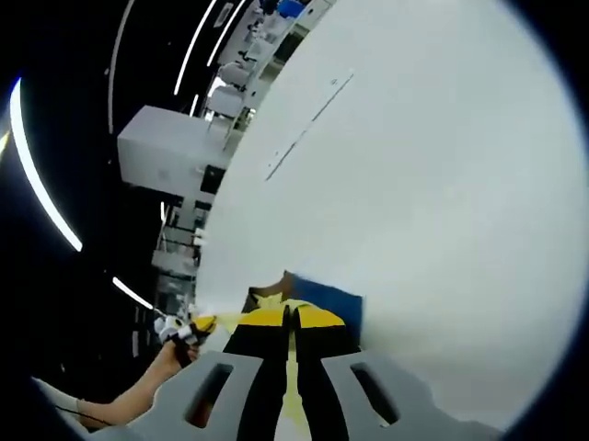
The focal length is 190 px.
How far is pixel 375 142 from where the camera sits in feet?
0.582

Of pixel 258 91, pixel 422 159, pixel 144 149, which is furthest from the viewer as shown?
pixel 144 149

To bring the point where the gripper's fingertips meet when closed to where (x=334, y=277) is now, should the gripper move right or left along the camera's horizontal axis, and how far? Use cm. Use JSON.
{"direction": "right", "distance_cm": 3.3}

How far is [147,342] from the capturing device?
15.564 feet

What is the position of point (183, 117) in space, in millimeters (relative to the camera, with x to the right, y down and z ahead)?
(-1892, -1838, 2711)

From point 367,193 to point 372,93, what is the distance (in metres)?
0.135

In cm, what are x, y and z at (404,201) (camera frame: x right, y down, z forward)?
(9.2, -1.6, 13.8)

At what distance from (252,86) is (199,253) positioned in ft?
6.059

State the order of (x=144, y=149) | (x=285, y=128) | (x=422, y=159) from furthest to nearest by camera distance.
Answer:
(x=144, y=149) > (x=285, y=128) > (x=422, y=159)

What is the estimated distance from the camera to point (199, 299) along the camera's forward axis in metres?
1.235

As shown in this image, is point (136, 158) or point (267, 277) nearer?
point (267, 277)

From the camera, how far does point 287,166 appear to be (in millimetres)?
355

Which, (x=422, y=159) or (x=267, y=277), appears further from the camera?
(x=267, y=277)

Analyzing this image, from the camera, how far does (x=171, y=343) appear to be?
321 millimetres

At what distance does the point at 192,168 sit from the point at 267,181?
9.146 feet

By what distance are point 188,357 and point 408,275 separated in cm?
47.1

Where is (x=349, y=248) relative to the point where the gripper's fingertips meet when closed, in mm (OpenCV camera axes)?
(45, -29, 54)

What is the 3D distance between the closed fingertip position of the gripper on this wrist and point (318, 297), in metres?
0.070

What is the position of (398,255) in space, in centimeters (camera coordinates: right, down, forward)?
(8.3, 2.7, 13.3)

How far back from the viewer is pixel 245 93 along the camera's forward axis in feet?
6.591

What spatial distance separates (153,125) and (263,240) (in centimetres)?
333.2

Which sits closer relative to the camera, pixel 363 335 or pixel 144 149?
pixel 363 335

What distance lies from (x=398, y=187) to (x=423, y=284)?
82 mm

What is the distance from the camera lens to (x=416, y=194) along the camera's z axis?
129 mm

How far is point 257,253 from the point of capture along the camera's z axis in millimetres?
393

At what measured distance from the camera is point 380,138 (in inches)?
6.74

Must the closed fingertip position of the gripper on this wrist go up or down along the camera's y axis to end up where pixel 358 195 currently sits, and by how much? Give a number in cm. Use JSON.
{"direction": "up", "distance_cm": 8.1}
